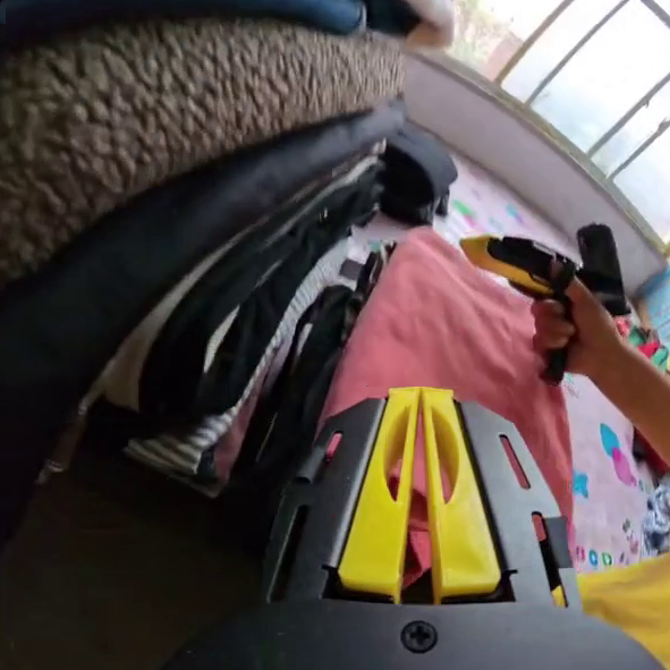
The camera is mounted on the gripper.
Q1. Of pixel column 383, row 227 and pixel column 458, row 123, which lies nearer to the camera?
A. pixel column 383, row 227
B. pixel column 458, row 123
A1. A

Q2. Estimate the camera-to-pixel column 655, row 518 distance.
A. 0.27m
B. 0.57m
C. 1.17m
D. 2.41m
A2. B

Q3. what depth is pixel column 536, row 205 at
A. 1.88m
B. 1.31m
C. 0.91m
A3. A

